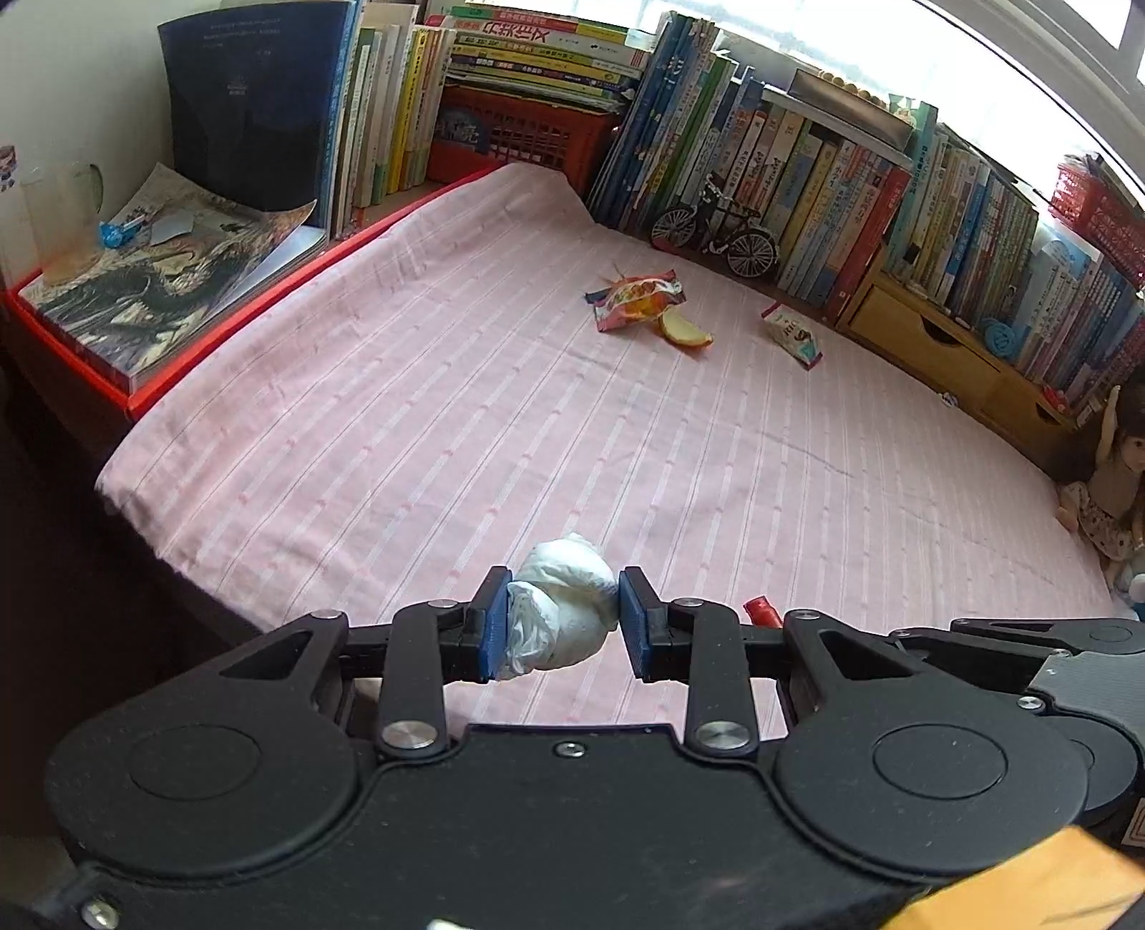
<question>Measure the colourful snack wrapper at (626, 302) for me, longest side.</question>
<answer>approx. 0.082 m</answer>
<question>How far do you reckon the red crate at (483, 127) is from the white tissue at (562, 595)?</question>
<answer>approx. 0.629 m</answer>
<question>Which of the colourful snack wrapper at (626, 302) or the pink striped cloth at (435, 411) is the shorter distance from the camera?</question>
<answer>the pink striped cloth</answer>
